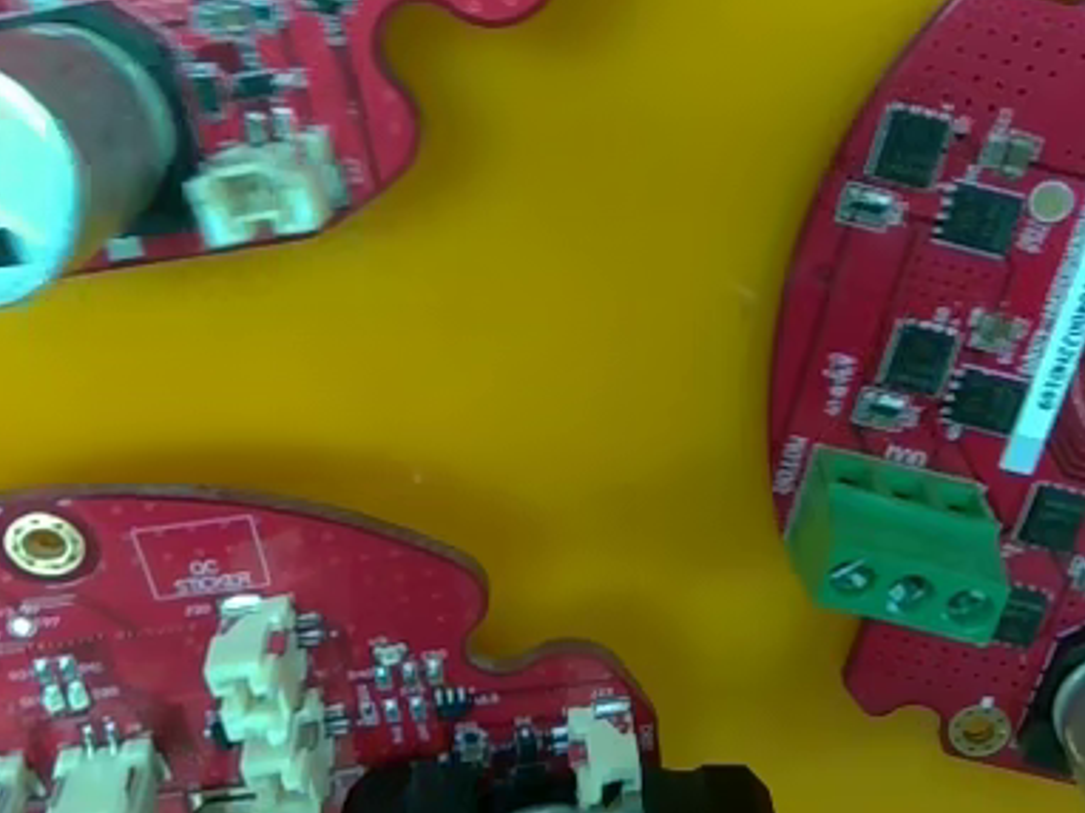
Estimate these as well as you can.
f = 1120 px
> What would you say the width of the green terminal block is, in cm?
1.9
> the depth at the green terminal block, in cm?
9.3
> Camera-to-gripped board range, in cm?
9.6
